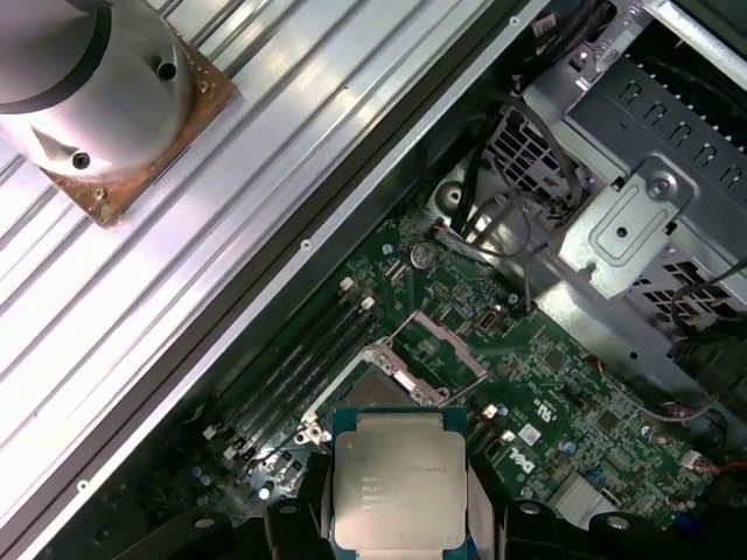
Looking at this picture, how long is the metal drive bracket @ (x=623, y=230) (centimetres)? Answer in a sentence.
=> Based on the photo, the length of the metal drive bracket @ (x=623, y=230) is estimated at 7.9 centimetres.
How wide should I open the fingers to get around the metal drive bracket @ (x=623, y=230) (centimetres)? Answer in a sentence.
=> The physical width of the metal drive bracket @ (x=623, y=230) comes out to 4.8 centimetres.
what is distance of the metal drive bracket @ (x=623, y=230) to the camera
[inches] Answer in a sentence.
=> From the viewpoint of this photo, the metal drive bracket @ (x=623, y=230) is 10.4 inches away.
